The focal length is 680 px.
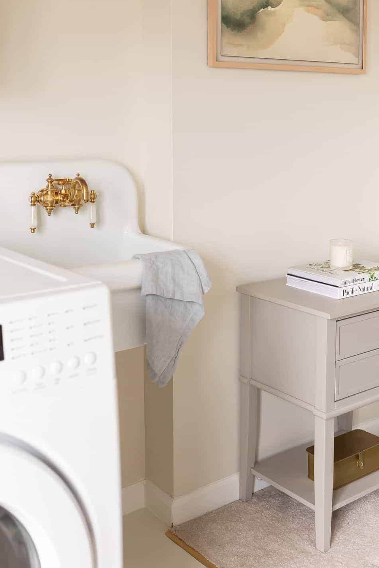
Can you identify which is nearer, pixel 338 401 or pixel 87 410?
pixel 87 410

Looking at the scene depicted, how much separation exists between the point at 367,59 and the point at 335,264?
31.5 inches

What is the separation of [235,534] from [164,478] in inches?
10.6

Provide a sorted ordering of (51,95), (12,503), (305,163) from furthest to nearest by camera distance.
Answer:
(305,163) > (51,95) > (12,503)

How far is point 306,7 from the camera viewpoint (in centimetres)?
213

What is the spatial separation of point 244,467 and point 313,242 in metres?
0.77

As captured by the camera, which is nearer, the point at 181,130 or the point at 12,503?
the point at 12,503

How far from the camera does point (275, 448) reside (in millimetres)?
2315

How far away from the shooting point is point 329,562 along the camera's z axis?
6.23ft

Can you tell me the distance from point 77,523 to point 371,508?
4.46ft

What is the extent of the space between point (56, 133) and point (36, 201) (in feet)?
0.73

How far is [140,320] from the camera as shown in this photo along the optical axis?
1.62 m

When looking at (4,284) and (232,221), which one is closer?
(4,284)

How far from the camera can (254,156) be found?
2.09 m

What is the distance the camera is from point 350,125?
2347 mm

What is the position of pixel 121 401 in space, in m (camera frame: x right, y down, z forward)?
(-0.21, 0.36, 2.12)

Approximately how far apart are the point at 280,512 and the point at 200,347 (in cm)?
59

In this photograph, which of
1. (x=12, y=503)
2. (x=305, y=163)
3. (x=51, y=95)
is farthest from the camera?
(x=305, y=163)

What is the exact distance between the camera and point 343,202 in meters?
2.38

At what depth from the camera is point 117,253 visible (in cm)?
198

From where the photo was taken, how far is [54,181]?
180cm

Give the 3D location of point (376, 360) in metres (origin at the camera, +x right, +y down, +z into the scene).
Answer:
(0.54, 0.22, 1.99)

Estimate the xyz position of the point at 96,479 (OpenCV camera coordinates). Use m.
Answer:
(-0.15, 0.32, 1.14)
